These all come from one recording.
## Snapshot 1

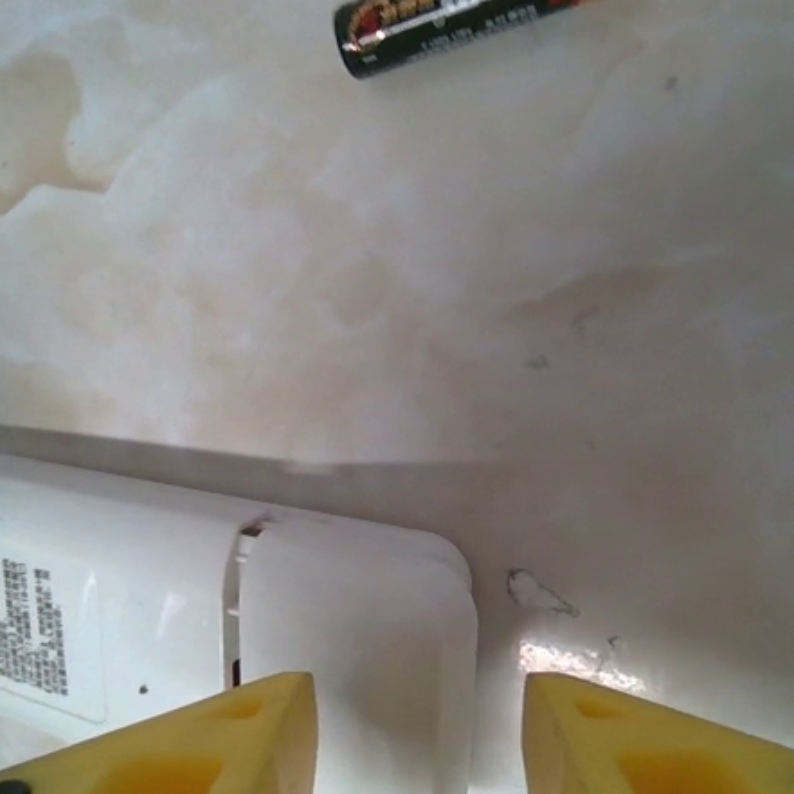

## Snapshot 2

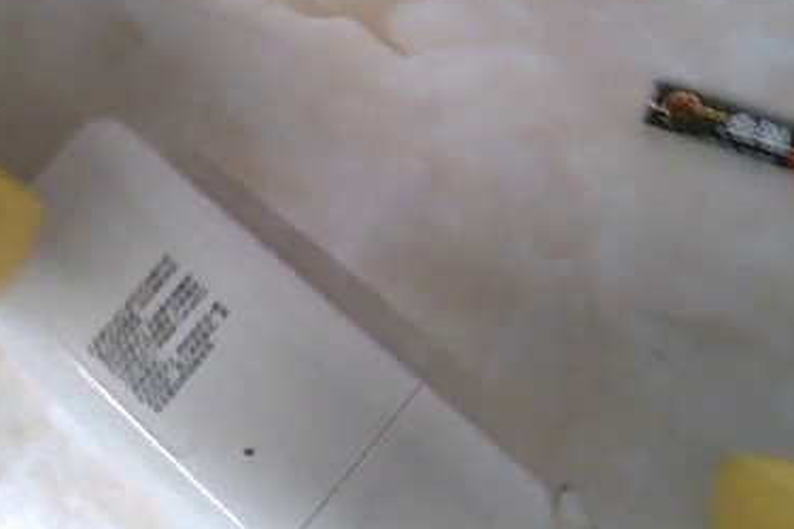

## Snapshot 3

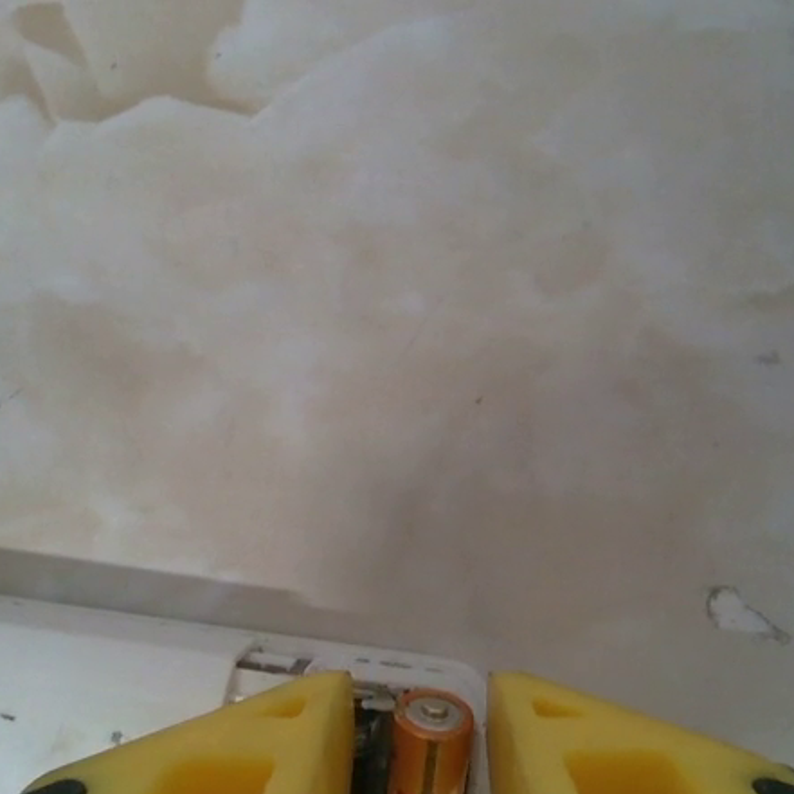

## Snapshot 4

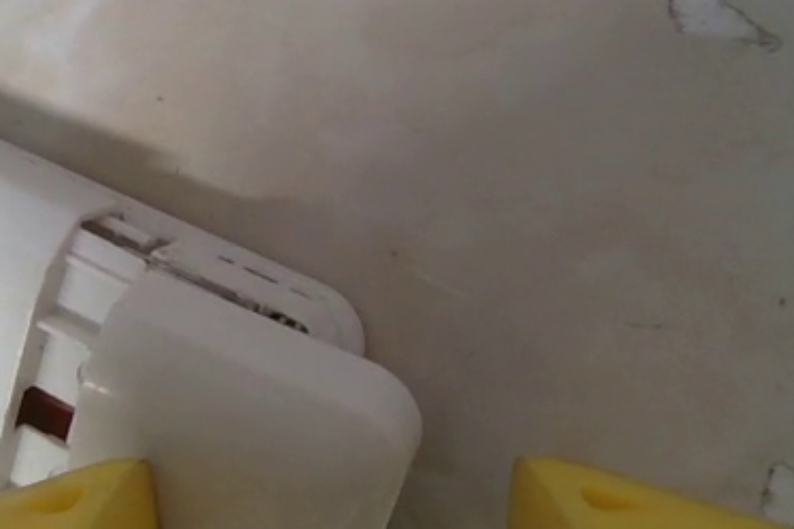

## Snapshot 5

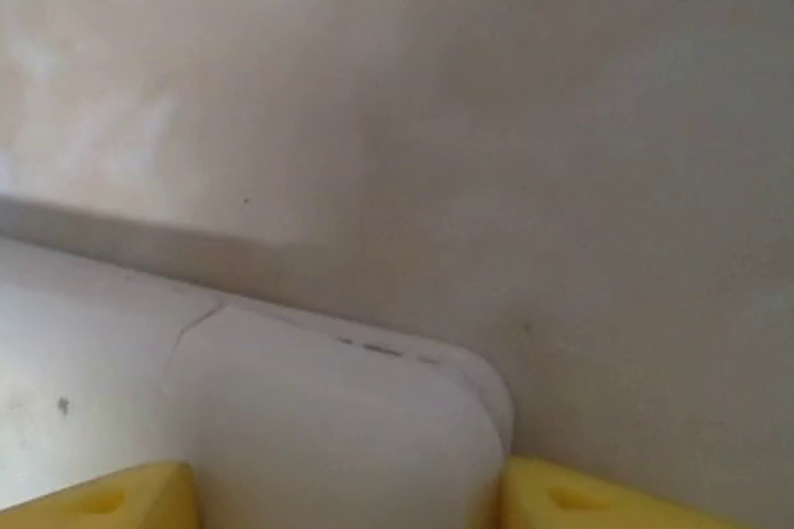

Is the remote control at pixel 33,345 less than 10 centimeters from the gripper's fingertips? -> yep
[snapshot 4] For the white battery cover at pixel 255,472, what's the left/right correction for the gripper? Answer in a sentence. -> Lining my fingers up with the white battery cover at pixel 255,472 takes a sideways move of 0.8 centimeters left.
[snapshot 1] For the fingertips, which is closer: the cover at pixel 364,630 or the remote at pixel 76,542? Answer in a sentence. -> Of the remote at pixel 76,542 and the cover at pixel 364,630, the fingertips are closer to the cover.
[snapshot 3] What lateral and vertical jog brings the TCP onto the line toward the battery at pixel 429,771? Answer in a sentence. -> Pointing the fingers straight at the battery at pixel 429,771 calls for a shift of 0.1 centimeters right and 0.1 centimeters down.
